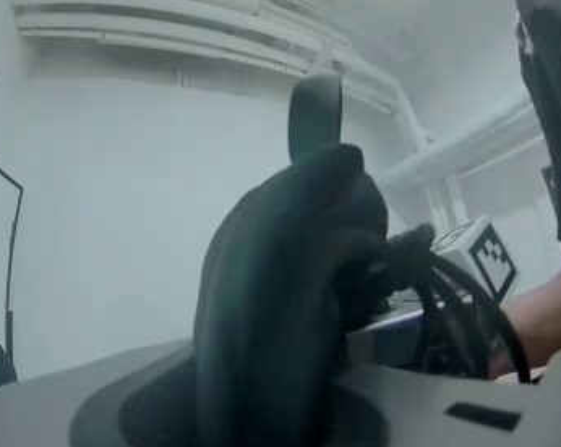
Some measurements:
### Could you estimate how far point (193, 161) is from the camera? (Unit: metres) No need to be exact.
1.40 m

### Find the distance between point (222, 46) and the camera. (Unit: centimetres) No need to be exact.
136 cm

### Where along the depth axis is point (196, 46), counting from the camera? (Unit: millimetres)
1321 mm

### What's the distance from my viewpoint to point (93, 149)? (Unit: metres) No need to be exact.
1.10 m

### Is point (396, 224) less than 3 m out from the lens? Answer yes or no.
Yes

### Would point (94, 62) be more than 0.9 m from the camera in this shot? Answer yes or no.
Yes

